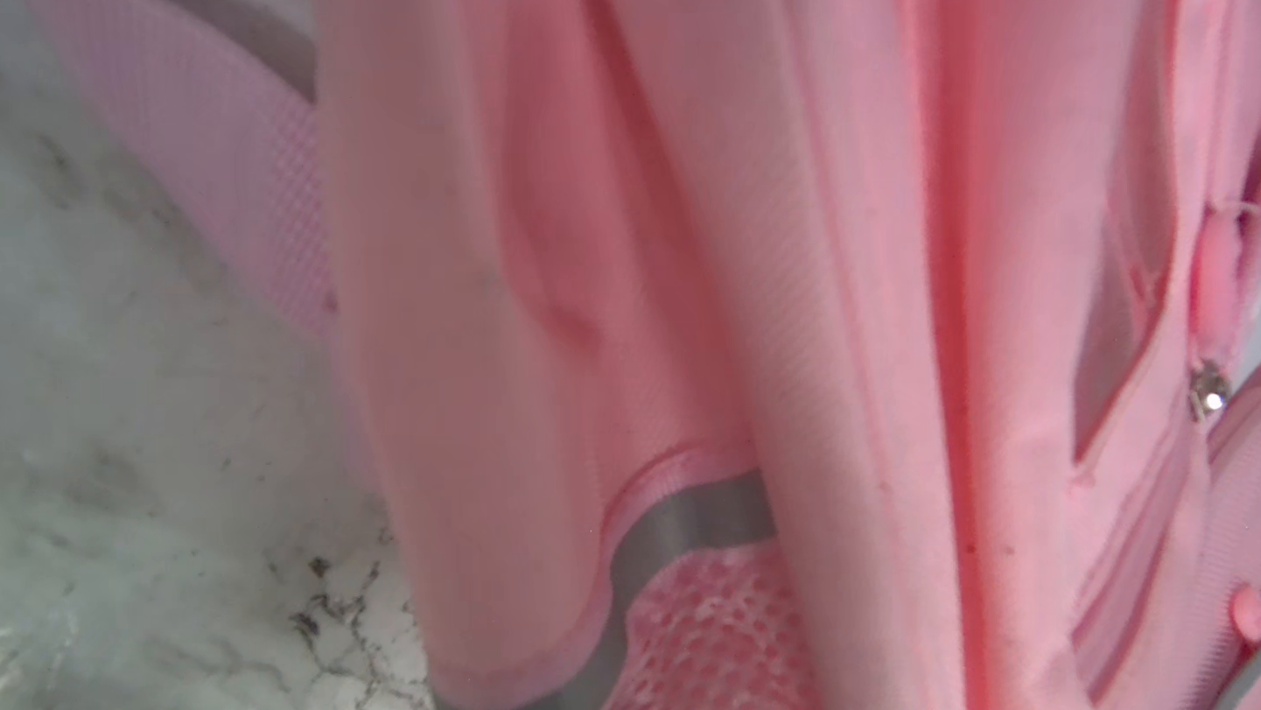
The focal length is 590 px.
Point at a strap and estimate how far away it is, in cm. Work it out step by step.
Position in the image: (220, 129)
Endpoints: (122, 141), (238, 46)
Size in pixels = √((238 - 122)² + (141 - 46)²) = 150 px
True size ≈ 2.1 cm
Depth = focal length × true size / size in pixels = 590 × 2.1 / 150 = 8.3 cm
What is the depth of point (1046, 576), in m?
0.10
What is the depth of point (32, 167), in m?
0.08
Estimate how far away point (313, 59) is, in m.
0.09
